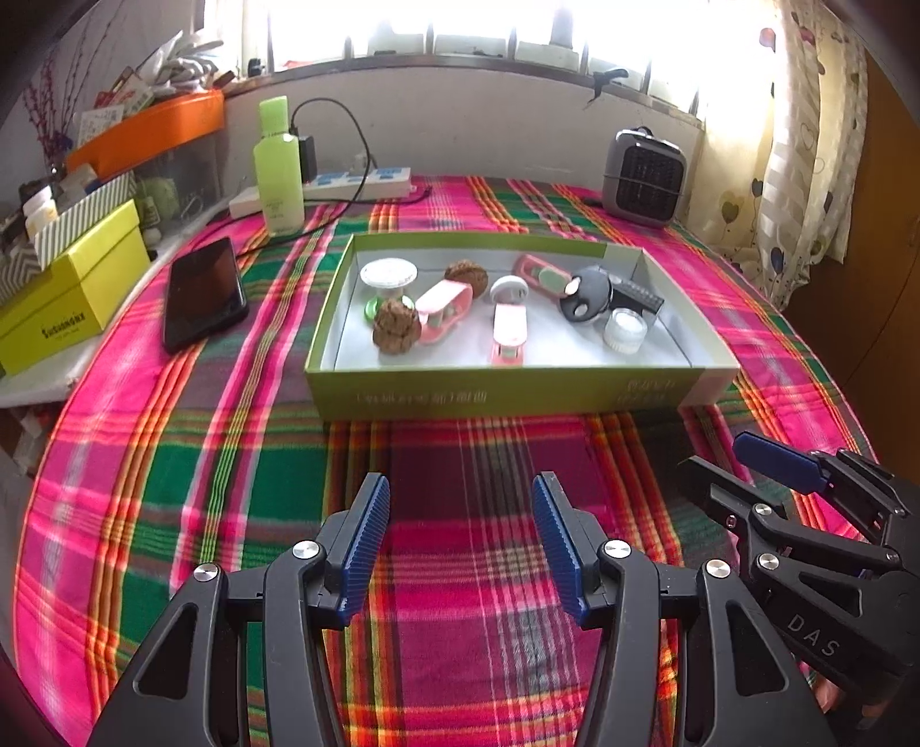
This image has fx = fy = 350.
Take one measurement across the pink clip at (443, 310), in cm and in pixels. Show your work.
True span ~ 2.6 cm
Edge pixels: (426, 292), (455, 323)
Span in pixels = sqrt((455 - 426)**2 + (323 - 292)**2) = 42 px
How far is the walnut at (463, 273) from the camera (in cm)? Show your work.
True span ~ 3.0 cm
Edge pixels: (450, 264), (487, 288)
Span in pixels = sqrt((487 - 450)**2 + (288 - 264)**2) = 44 px
Depth = focal length * true span / span in pixels = 350 * 3.0 / 44 = 23.9 cm
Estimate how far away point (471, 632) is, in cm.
10.9
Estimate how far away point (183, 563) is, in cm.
11.0
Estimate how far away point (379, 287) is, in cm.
19.4
